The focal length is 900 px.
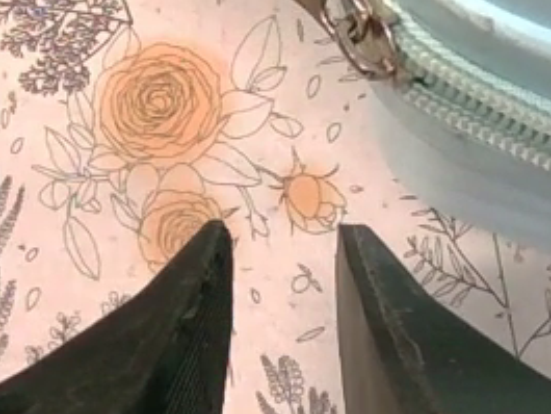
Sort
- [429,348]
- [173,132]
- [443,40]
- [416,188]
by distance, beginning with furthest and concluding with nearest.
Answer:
1. [173,132]
2. [416,188]
3. [443,40]
4. [429,348]

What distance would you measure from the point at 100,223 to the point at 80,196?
0.011 m

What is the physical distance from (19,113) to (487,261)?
0.488ft

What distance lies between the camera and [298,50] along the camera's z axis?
0.273m

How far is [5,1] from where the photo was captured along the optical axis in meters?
0.289

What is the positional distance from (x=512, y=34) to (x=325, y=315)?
156 mm

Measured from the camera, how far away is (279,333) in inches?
10.17

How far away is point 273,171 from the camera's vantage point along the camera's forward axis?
267mm

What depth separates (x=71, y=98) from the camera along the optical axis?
0.280 meters

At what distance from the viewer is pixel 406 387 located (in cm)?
8.3

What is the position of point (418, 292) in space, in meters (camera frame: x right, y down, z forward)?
(0.018, 0.010, 0.113)

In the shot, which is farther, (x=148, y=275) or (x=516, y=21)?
(x=148, y=275)

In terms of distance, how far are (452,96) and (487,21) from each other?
18mm

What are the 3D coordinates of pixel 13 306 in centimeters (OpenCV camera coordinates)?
(-7.7, 2.9, 27.0)

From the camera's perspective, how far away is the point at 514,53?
0.114m

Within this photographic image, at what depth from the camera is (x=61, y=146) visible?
27.7 cm

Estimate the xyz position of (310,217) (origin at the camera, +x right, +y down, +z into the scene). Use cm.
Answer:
(1.0, 0.3, 26.3)

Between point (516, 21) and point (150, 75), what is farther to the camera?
point (150, 75)

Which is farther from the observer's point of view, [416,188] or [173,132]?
[173,132]

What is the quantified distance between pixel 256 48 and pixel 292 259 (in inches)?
2.58

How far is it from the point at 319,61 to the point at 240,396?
101 mm

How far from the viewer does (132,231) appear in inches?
10.59

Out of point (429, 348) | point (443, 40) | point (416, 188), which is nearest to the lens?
point (429, 348)
